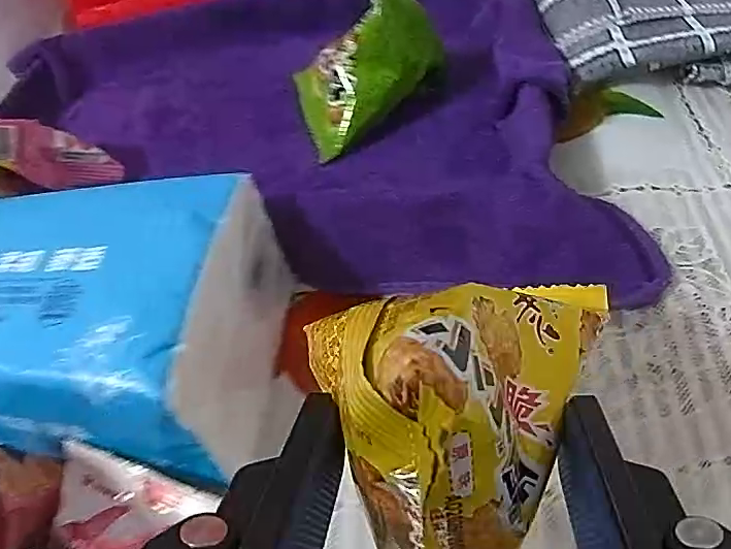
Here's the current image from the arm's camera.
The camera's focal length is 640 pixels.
Input: Measure the green packet @ (372,67) for me, longest side. Report lengths in centimetres. Reply in plain English.
Output: The span of the green packet @ (372,67) along its longest direction is 8 cm.
Input: the depth at the crinkly yellow bag @ (452,388), in centimetres? Reply in plain English.
Output: Measured from the camera, the crinkly yellow bag @ (452,388) is 10 cm away.
